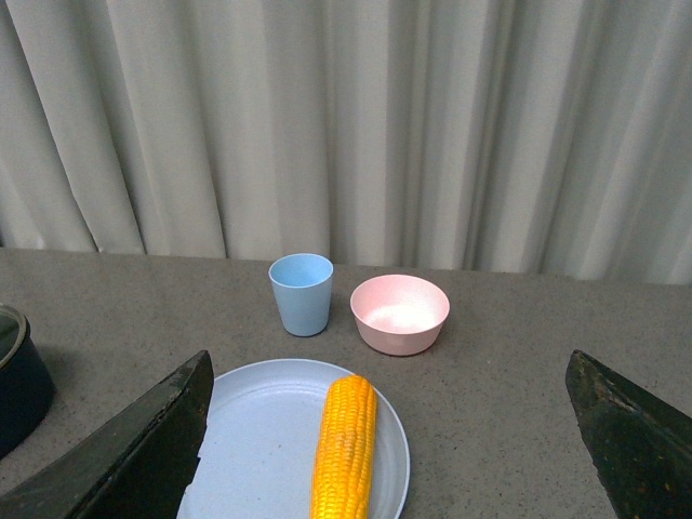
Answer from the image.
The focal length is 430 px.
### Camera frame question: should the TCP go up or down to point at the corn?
down

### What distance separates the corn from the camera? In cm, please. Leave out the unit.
32.5

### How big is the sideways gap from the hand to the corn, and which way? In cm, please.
1.2 to the left

